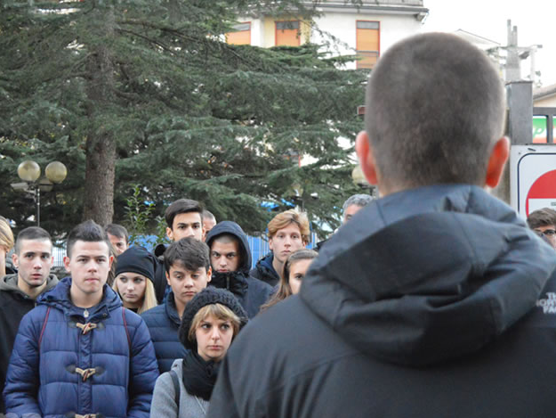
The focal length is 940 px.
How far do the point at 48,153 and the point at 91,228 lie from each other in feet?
51.2

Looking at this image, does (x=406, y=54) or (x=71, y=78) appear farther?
(x=71, y=78)

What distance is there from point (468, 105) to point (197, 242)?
439 centimetres

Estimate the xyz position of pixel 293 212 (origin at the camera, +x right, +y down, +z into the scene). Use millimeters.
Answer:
(106, 26, 6734)

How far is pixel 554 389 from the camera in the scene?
1.34m

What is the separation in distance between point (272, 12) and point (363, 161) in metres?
19.2

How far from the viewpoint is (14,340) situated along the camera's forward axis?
17.1 feet

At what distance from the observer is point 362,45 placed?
5632 centimetres

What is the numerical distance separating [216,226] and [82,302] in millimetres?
1695

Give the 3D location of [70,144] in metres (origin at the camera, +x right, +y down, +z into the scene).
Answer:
(-4.51, -1.40, 20.32)

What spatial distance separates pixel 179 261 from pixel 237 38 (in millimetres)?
47541

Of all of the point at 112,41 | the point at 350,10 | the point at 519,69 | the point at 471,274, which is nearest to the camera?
the point at 471,274

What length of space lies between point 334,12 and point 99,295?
51324 mm

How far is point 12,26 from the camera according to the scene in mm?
18099

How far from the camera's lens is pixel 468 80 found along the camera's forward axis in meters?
1.47

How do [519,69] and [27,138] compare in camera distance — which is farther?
[519,69]

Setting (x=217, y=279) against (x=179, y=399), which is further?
(x=217, y=279)

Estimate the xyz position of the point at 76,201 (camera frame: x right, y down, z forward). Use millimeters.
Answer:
(-4728, -170, 21937)

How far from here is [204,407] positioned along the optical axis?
15.1 feet

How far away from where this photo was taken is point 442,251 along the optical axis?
1.32 meters

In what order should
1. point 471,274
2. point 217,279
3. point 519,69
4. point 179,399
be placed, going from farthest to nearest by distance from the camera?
point 519,69, point 217,279, point 179,399, point 471,274

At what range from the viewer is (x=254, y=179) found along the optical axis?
70.2ft

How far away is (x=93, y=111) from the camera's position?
742 inches
